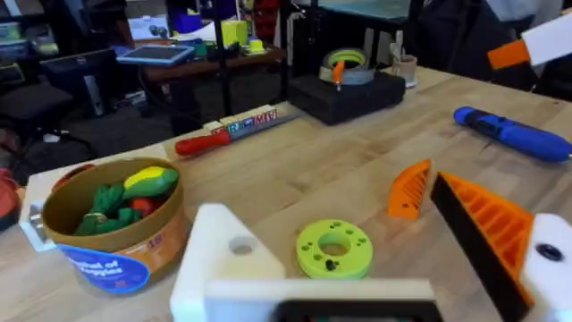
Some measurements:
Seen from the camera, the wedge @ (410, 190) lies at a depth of 42.5 centimeters.
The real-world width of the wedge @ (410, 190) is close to 4.2 centimeters.
